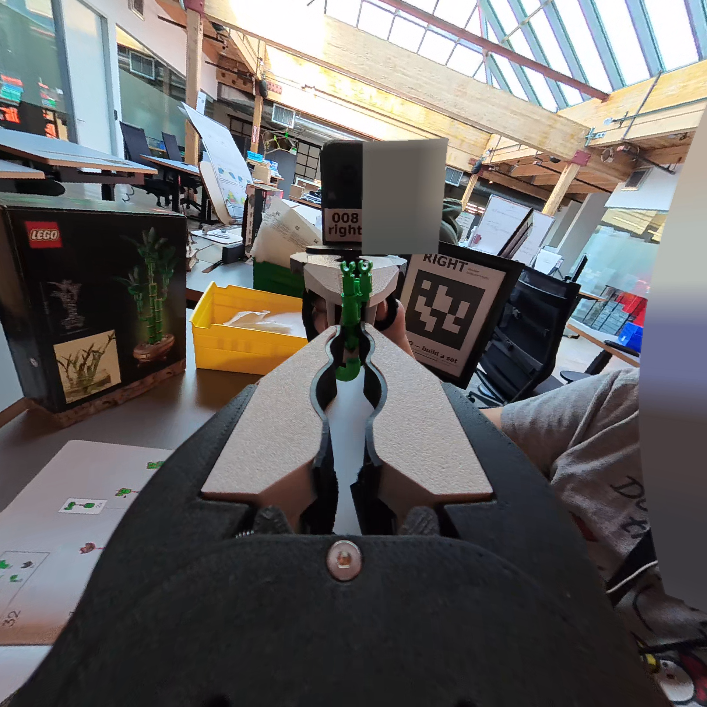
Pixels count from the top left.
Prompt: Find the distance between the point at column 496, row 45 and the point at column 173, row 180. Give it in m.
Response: 5.387 m.

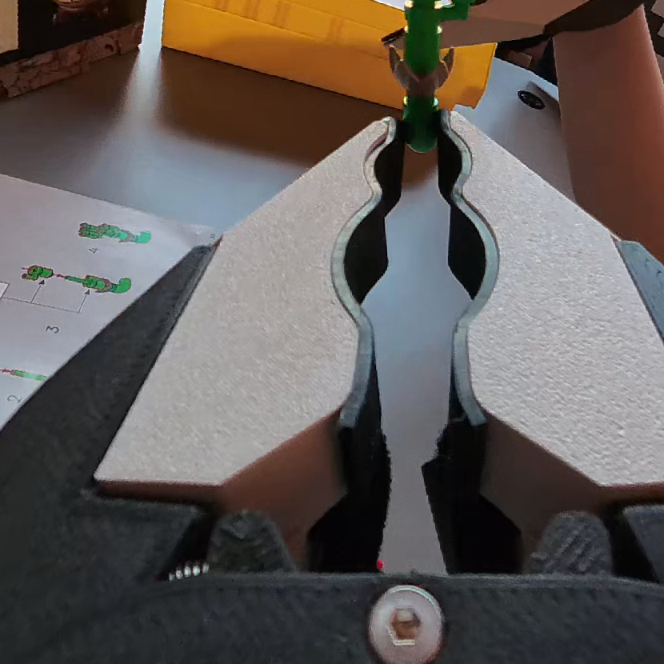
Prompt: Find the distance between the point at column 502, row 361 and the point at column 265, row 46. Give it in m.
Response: 0.513 m.

